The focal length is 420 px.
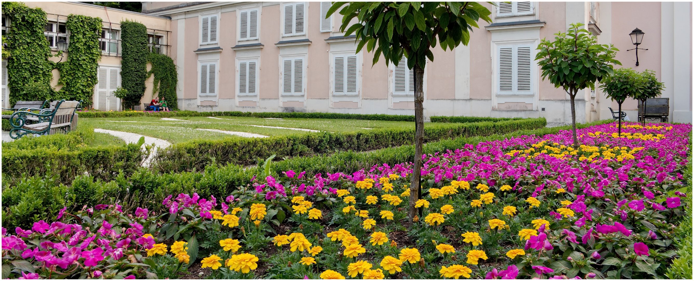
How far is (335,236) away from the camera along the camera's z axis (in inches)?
87.7

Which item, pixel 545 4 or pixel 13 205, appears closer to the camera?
pixel 13 205

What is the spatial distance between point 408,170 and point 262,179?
4.99ft

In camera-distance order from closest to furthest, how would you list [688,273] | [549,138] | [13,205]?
1. [688,273]
2. [13,205]
3. [549,138]

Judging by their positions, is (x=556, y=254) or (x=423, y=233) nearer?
(x=556, y=254)

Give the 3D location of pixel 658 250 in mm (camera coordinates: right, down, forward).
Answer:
(1601, 563, 2154)

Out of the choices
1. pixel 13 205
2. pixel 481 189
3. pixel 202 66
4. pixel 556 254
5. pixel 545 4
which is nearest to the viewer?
pixel 556 254

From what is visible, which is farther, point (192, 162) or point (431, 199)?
point (192, 162)

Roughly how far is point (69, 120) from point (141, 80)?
14974mm

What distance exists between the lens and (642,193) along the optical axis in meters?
3.27

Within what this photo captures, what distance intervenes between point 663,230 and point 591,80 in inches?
194

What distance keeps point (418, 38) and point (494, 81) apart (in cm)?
1468

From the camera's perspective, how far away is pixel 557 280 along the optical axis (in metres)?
1.69

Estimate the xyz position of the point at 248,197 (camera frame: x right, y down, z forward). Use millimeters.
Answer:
(-718, 416, 3059)

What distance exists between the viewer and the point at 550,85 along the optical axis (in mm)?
15156

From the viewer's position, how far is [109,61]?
70.9 feet

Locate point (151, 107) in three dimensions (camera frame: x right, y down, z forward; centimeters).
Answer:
(-1018, -172, 2181)

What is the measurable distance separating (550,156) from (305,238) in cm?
410

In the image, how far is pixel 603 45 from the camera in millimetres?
5723

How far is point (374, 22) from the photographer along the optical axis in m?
2.75

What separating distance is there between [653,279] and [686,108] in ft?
61.9

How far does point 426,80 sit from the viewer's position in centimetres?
1745

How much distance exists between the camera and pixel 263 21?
21297 millimetres
